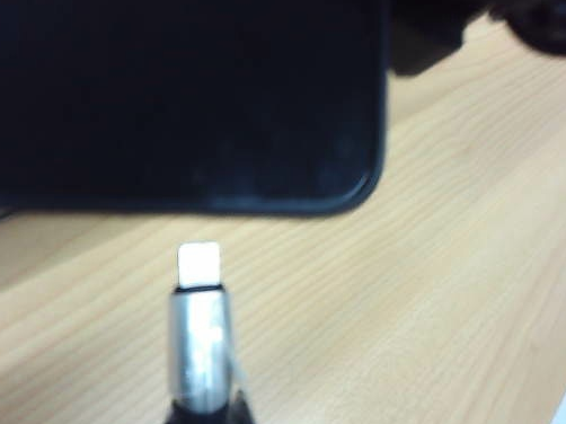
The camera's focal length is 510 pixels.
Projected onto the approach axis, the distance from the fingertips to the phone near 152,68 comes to 0.022 metres.
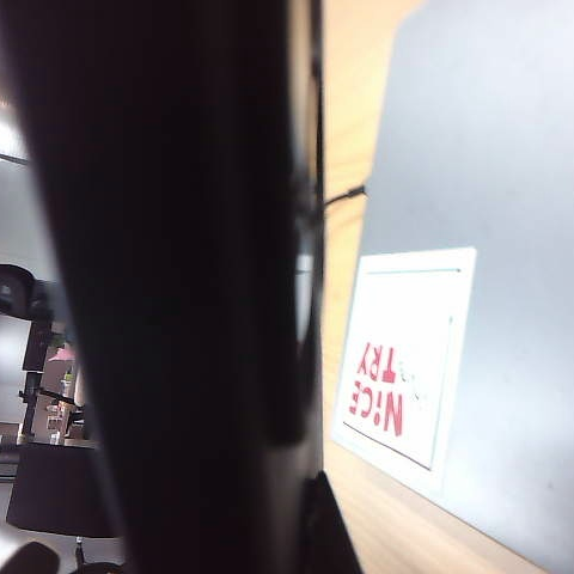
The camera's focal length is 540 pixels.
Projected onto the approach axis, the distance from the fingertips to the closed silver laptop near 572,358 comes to 0.061 metres.
